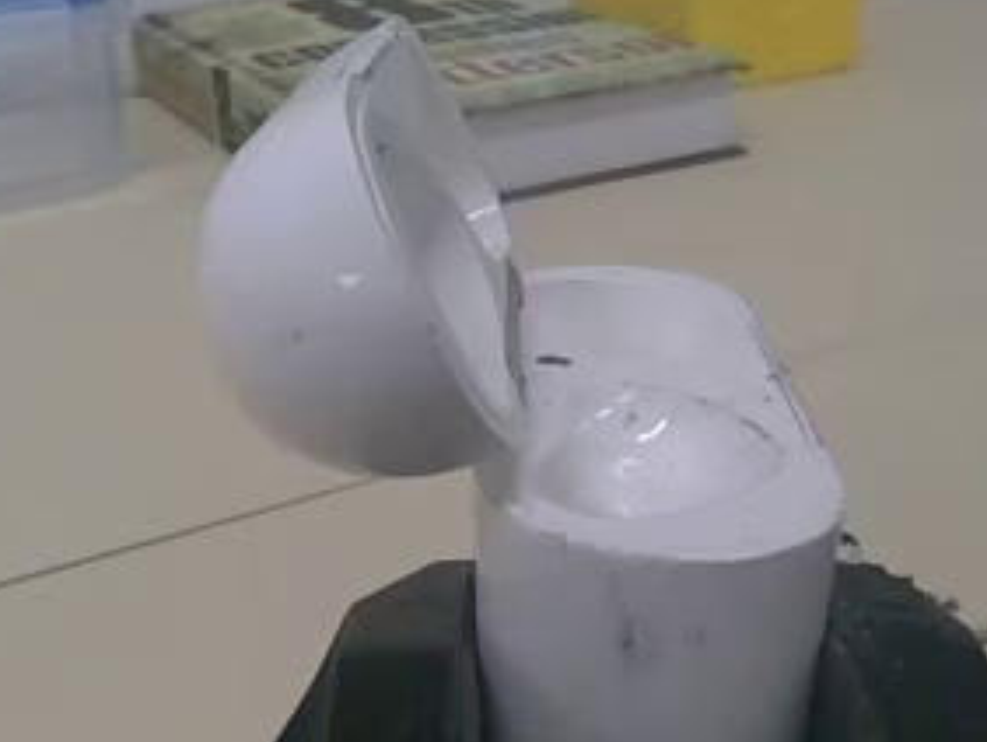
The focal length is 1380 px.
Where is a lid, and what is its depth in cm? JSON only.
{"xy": [358, 281], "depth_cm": 6.6}
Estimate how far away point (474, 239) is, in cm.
8.3
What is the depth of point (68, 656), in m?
0.24
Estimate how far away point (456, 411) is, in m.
0.07
